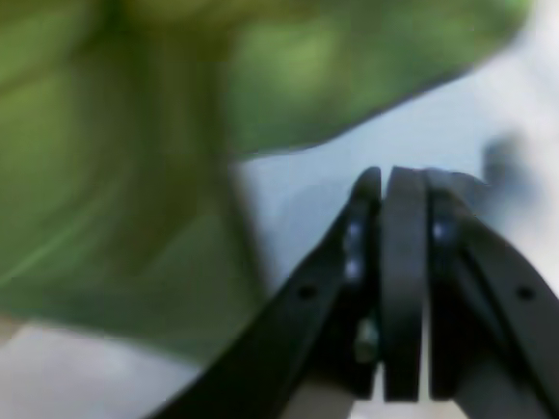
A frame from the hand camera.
the surface at column 385, row 327 vs the surface at column 315, row 181 nearer camera ... The surface at column 385, row 327
Euclidean the surface at column 389, row 148–the surface at column 327, row 162 ... 0.016 m
depth reading for the surface at column 389, row 148 ... 0.123 m
farther target (the surface at column 29, row 354, the surface at column 238, row 212) ... The surface at column 29, row 354
direct distance the surface at column 29, row 354–the surface at column 315, row 181 ... 0.121 m
